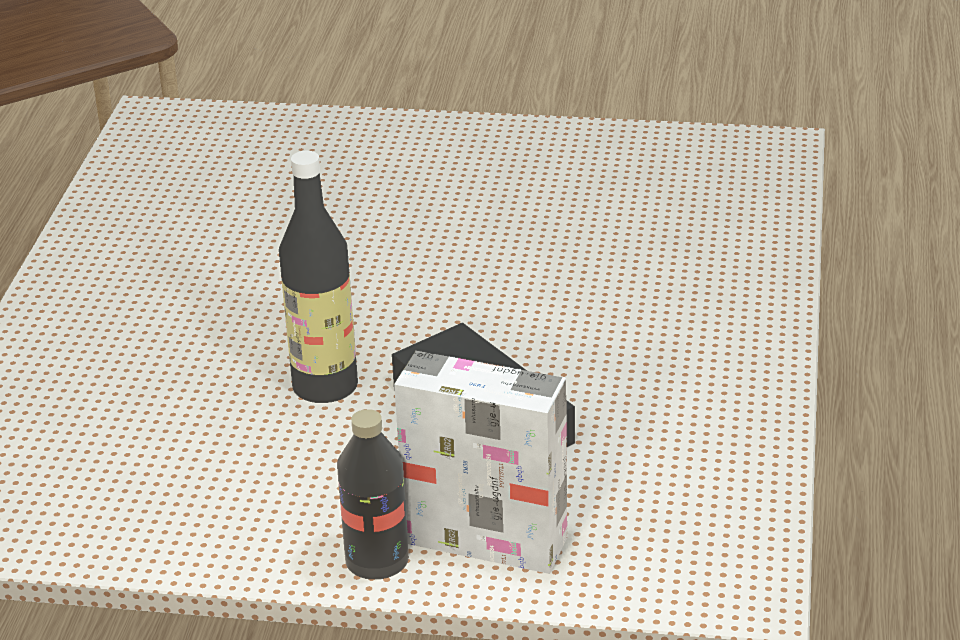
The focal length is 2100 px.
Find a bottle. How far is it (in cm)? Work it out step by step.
Position in the image: (317, 293)
Edges: (281, 279), (349, 274)
Size in pixels = sqrt((349 - 281)^2 + (279 - 274)^2) = 68 px
Real size: about 7.6 cm
Distance = focal length * real size / size in pixels = 2100 * 7.6 / 68 = 234.7 cm
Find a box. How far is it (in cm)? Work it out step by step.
Position in the image: (483, 460)
Edges: (403, 462), (566, 462)
Size in pixels = 566 - 403 = 163 px
Real size: about 16.5 cm
Distance = focal length * real size / size in pixels = 2100 * 16.5 / 163 = 212.6 cm
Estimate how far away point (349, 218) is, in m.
2.723
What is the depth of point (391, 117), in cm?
293.9
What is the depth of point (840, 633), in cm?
300.2
